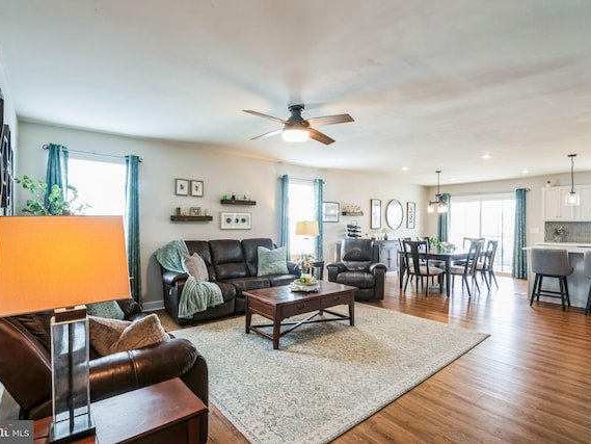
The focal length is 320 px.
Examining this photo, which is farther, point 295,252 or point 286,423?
point 295,252

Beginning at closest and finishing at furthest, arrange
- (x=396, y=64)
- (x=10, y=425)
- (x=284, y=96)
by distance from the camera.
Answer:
(x=10, y=425)
(x=396, y=64)
(x=284, y=96)

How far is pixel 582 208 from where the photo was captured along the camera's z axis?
23.1 feet

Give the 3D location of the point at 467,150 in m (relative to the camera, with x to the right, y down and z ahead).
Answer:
(2.85, -1.19, 5.33)

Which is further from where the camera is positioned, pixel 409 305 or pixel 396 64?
pixel 409 305

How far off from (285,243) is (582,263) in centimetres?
490

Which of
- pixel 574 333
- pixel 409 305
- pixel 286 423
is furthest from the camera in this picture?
pixel 409 305

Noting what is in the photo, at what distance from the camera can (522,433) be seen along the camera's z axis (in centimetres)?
204

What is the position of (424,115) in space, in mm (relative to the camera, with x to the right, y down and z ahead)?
(1462, -1203, 3658)

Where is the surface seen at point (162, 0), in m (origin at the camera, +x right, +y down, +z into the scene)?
(-0.74, -1.23, 1.79)

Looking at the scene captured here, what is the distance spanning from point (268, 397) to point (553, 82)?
11.5 feet

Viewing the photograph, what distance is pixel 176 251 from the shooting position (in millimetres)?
4734

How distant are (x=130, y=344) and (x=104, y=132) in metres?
3.76

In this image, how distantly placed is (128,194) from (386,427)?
4.25m

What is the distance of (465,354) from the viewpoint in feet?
10.7

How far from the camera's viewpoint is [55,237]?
105 cm

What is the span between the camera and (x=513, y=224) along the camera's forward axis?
8442 millimetres

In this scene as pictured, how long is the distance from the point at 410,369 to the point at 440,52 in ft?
8.51

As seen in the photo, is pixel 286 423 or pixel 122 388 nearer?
pixel 122 388

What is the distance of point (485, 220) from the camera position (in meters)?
9.04

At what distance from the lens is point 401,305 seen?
518cm

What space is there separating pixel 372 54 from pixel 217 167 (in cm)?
379

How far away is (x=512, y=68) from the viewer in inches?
99.6
